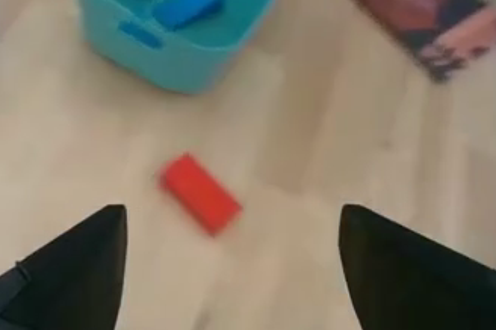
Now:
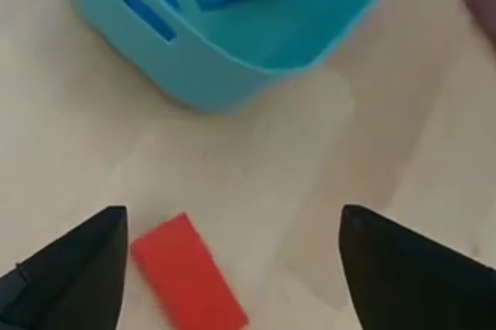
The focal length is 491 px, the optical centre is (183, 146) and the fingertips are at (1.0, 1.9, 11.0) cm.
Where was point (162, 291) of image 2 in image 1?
[181, 196]
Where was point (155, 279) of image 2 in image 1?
[175, 189]
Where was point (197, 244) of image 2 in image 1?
[198, 167]
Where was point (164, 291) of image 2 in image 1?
[183, 196]
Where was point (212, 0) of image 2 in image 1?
[177, 24]
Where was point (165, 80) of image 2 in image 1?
[158, 76]
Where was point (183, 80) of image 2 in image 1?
[169, 73]
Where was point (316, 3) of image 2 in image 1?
[242, 14]
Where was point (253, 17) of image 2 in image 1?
[203, 28]
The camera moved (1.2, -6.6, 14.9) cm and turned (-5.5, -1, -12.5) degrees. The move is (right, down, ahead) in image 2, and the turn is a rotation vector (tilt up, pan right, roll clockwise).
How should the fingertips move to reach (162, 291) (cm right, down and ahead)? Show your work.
Match in image 1: (181, 196)
Lens distortion: small
With the camera's turn undone = (181, 196) rotated by (5.5, 1, 12.5) degrees = (184, 148)
Shift in y = 148 − 291 = -143 px
Pixels from centre = 148 − 146 = 2 px
Depth = (focal length × move down − pixels from centre × move ahead) / shift = (491 × (-6.6) − 2 × 14.9) / (-143) = (-3240.6 − 29.8) / (-143) = -3270.4 / (-143) = 22.9 cm
Right of the camera = (x − centre x) × depth / focal length = (162 − 183) × 22.9 / 491 = -1.0 cm
Down from the camera = (y − centre y) × depth / focal length = (291 − 146) × 22.9 / 491 = 6.8 cm
From the fingertips = (right, down, depth) − fingertips = (-1.0, 6.8, 22.9) − (1.0, 1.9, 11.0) = (-2.0, 4.9, 11.9) cm
Between the fingers? no
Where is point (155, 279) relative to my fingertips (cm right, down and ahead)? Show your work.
Match in image 1: (175, 189)
Lens distortion: small
With the camera's turn undone = (175, 189) rotated by (5.5, 1, 12.5) degrees = (180, 140)
Shift in y = 140 − 279 = -139 px
Pixels from centre = 140 − 146 = -6 px
Depth = (focal length × move down − pixels from centre × move ahead) / shift = (491 × (-6.6) − (-6) × 14.9) / (-139) = (-3240.6 − (-89.4)) / (-139) = -3151.2 / (-139) = 22.7 cm
Right of the camera = (x − centre x) × depth / focal length = (155 − 183) × 22.7 / 491 = -1.3 cm
Down from the camera = (y − centre y) × depth / focal length = (279 − 146) × 22.7 / 491 = 6.1 cm
From the fingertips = (right, down, depth) − fingertips = (-1.3, 6.1, 22.7) − (1.0, 1.9, 11.0) = (-2.3, 4.2, 11.7) cm
Between the fingers? no
